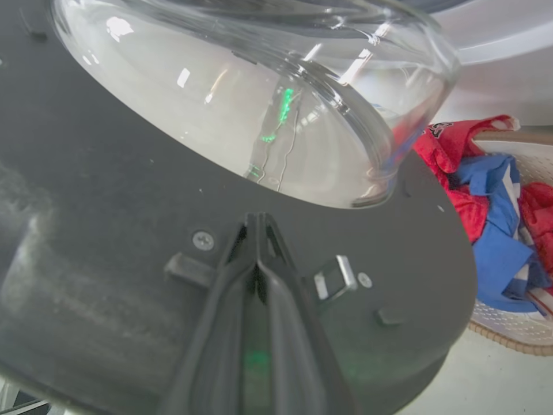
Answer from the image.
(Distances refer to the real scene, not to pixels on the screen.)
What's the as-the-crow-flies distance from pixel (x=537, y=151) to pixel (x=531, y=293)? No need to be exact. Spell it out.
Twenty centimetres
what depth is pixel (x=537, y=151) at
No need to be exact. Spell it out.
Thirty-seven centimetres
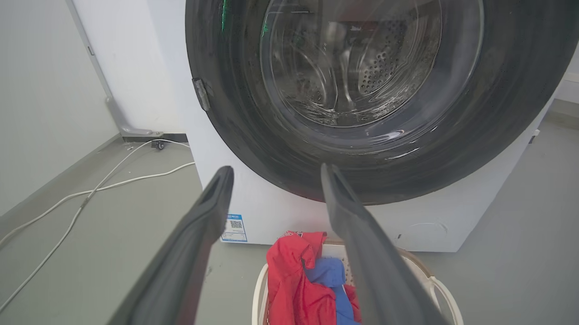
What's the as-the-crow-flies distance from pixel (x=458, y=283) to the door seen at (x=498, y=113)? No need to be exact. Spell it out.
Forty-four centimetres
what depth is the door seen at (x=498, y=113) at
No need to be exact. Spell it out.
Thirty centimetres
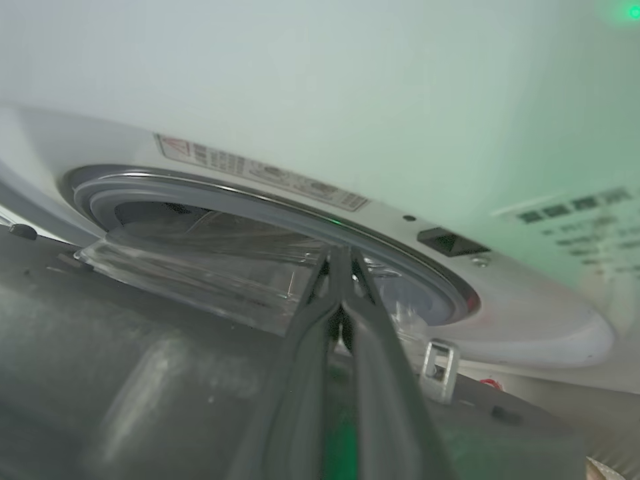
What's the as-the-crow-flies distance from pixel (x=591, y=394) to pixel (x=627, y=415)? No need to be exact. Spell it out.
Five centimetres
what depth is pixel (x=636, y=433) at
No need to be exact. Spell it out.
Thirty-nine centimetres
